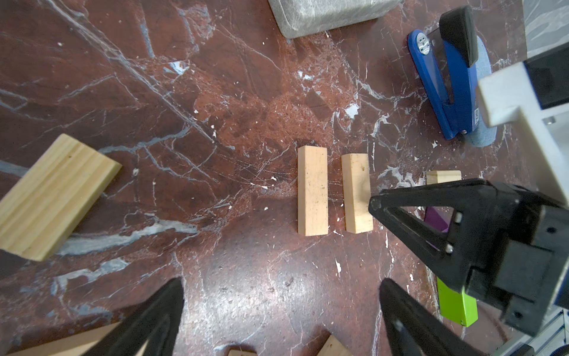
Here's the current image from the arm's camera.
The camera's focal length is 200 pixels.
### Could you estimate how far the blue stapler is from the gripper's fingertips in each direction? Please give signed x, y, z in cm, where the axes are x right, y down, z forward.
[24.4, -13.3, 18.4]

